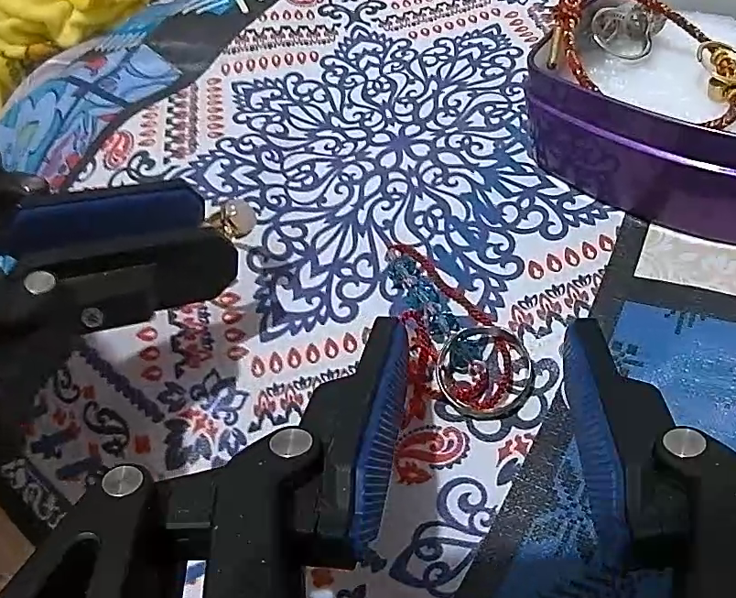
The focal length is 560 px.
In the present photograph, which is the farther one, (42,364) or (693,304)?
(693,304)

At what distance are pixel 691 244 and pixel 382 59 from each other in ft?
0.45

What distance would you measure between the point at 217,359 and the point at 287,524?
81mm

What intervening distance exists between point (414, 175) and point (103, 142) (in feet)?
0.36

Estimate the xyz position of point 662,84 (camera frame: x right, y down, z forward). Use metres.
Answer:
(0.083, -0.060, 0.137)

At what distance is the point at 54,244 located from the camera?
124 mm

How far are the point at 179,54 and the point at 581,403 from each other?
0.642 feet

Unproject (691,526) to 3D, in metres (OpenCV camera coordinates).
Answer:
(0.040, 0.032, 0.061)

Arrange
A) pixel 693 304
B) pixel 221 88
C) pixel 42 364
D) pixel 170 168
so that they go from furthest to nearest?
pixel 221 88 → pixel 170 168 → pixel 693 304 → pixel 42 364

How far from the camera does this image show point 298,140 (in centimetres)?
18.8

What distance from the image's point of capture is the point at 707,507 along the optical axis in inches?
2.43

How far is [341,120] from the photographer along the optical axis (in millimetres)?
192

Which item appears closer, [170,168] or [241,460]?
[241,460]

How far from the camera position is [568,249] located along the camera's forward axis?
140mm

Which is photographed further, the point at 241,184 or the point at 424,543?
the point at 241,184

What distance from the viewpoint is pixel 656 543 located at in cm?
6.5

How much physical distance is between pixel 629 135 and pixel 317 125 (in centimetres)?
11.0

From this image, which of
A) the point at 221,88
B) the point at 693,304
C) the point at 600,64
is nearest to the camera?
the point at 693,304

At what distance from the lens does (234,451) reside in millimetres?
136

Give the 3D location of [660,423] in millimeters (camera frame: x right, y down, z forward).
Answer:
(46, 22, 81)

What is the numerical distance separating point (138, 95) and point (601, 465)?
19.4 cm

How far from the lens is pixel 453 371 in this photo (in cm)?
13.5

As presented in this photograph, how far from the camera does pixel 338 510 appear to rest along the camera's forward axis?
0.08 metres
